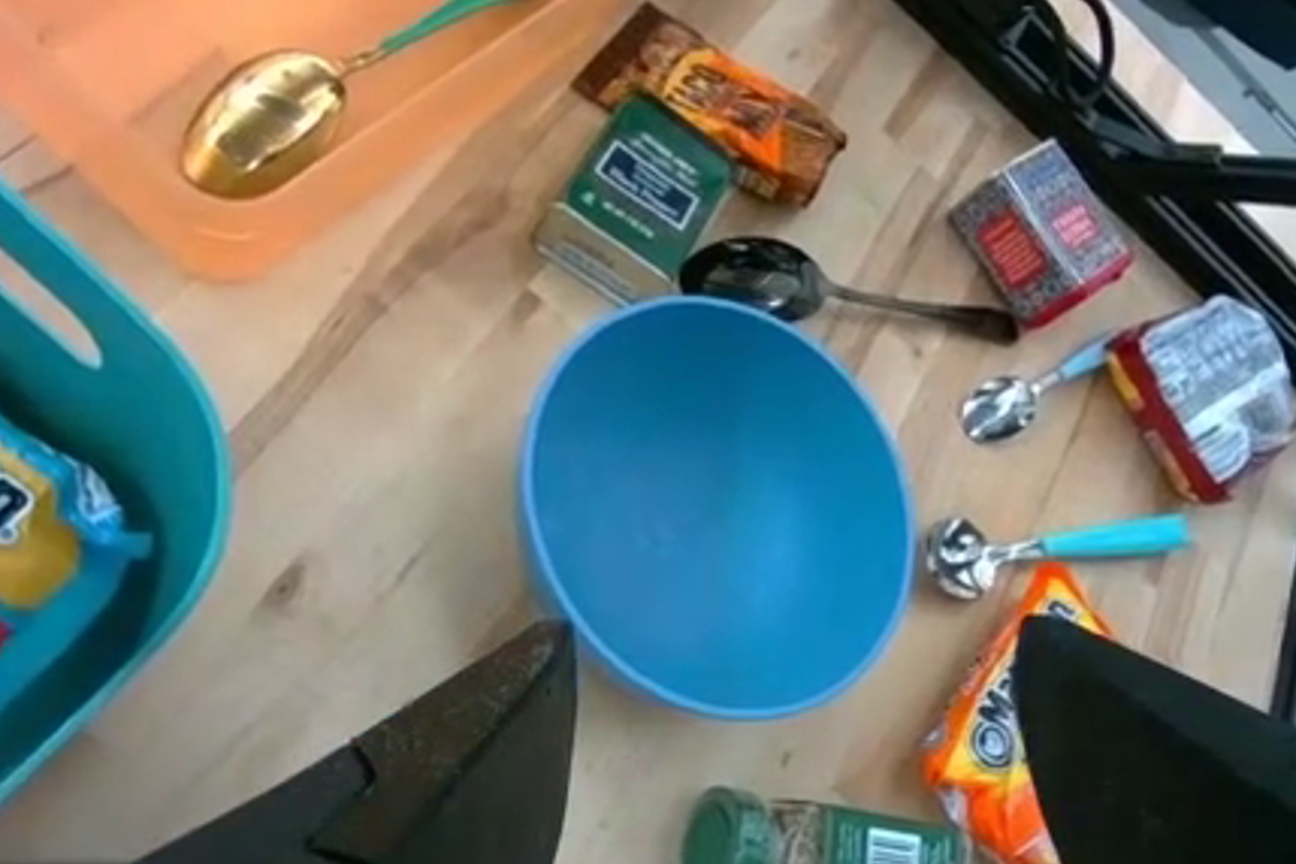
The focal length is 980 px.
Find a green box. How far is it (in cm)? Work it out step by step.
Pixel: (632, 209)
Edge pixels: (578, 164), (698, 240)
Size in the image = √((698 − 578)² + (240 − 164)²) = 142 px
Physical size ≈ 5.8 cm
Depth = focal length × physical size / size in the image = 980 × 5.8 / 142 = 40.0 cm
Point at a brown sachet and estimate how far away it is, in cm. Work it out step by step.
Pixel: (759, 119)
Edge pixels: (607, 44), (822, 173)
Size in the image = √((822 − 607)² + (173 − 44)²) = 251 px
Physical size ≈ 12.1 cm
Depth = focal length × physical size / size in the image = 980 × 12.1 / 251 = 47.2 cm
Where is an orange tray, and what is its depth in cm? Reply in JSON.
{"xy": [95, 22], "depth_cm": 35.3}
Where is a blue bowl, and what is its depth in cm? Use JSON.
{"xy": [720, 533], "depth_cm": 40.0}
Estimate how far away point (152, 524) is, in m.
0.269
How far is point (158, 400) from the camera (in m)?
0.232
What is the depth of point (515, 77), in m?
0.426
